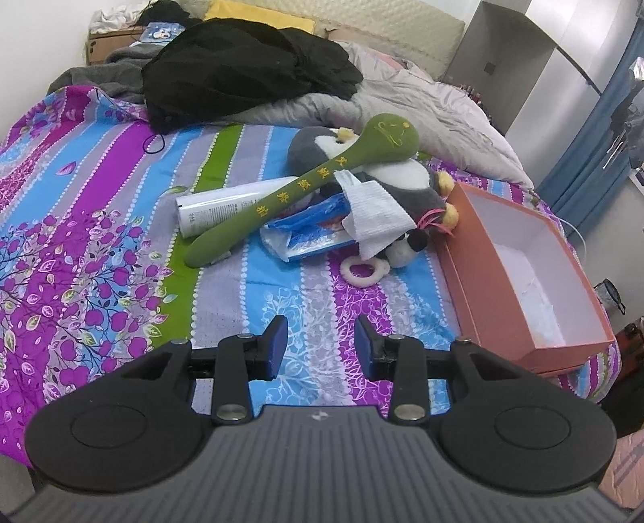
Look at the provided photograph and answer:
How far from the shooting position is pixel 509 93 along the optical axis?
1.62m

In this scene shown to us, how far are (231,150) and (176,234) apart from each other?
9.03 inches

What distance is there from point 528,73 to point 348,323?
7.087ft

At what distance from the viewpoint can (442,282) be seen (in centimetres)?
48.8

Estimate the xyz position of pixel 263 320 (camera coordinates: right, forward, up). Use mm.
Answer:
(-70, 350, -81)

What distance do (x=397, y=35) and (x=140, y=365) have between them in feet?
6.94

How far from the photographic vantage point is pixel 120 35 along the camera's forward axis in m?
1.03

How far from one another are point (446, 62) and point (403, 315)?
6.721 ft

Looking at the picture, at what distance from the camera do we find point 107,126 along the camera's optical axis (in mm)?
501

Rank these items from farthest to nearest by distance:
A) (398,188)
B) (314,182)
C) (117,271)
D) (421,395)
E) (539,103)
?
(539,103) → (398,188) → (314,182) → (117,271) → (421,395)

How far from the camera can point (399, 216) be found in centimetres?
41.4

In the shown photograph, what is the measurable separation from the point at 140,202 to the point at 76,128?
355mm

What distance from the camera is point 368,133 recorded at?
481 mm

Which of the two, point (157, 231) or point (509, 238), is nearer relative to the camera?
point (157, 231)

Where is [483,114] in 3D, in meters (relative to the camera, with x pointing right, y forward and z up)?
(0.830, 1.263, 0.713)

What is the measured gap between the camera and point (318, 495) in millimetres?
38

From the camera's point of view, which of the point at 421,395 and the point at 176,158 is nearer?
the point at 421,395

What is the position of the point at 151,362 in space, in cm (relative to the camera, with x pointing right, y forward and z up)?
(-5.3, 7.8, -3.4)

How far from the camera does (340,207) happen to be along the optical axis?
0.41m

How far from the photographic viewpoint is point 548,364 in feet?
1.10

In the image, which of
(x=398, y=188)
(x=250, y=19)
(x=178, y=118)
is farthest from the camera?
(x=250, y=19)

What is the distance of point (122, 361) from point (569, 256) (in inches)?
31.29

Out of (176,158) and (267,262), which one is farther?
(176,158)
